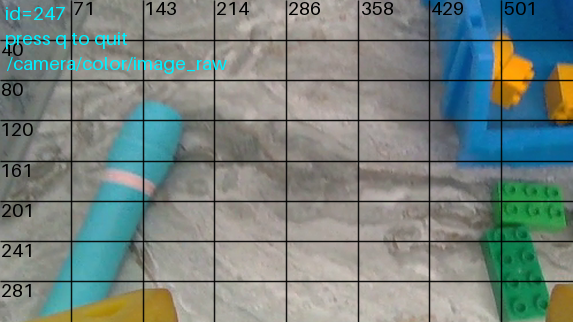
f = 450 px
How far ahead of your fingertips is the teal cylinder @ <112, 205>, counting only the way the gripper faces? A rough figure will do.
19 centimetres

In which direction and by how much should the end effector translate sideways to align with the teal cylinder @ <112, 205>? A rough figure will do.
17 centimetres left

